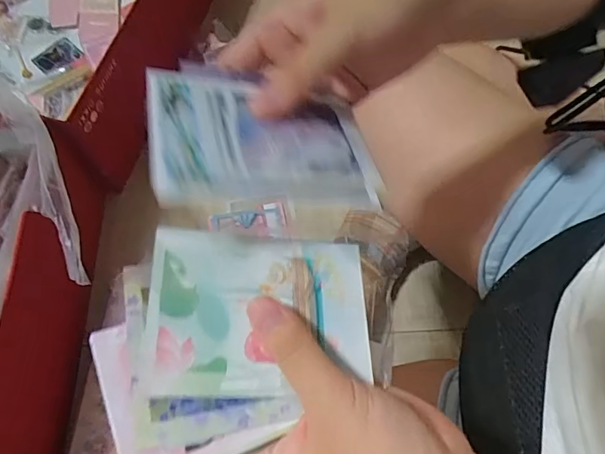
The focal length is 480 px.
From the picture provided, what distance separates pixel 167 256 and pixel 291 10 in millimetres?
135

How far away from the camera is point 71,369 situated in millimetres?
477

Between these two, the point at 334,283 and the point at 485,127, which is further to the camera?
the point at 485,127

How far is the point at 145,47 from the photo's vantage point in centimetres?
66.2

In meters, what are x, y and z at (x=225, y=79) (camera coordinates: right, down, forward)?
(-0.039, -0.075, 0.241)

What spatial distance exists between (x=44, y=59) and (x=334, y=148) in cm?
64.4

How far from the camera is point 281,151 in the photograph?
22.6 cm

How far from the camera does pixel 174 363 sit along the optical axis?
0.20m

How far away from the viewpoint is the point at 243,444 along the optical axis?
0.633 feet

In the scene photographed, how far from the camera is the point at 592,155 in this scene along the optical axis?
0.43 m

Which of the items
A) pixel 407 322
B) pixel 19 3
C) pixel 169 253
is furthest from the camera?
pixel 19 3

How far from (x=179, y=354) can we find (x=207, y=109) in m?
0.11

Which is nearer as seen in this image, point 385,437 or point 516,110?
point 385,437

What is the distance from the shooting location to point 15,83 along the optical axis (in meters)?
0.69

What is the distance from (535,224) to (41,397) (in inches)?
19.02

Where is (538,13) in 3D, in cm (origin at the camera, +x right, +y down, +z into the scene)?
(13.7, -12.4, 27.7)

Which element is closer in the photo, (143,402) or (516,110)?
(143,402)

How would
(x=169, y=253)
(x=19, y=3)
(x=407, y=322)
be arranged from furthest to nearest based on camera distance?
(x=19, y=3) → (x=407, y=322) → (x=169, y=253)

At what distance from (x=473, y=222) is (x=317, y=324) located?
288 mm

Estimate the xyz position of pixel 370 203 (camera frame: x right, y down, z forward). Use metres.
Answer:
(0.033, -0.011, 0.230)

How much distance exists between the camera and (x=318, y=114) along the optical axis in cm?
25.2

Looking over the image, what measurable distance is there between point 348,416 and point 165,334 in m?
0.08

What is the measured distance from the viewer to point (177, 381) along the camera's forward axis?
196mm
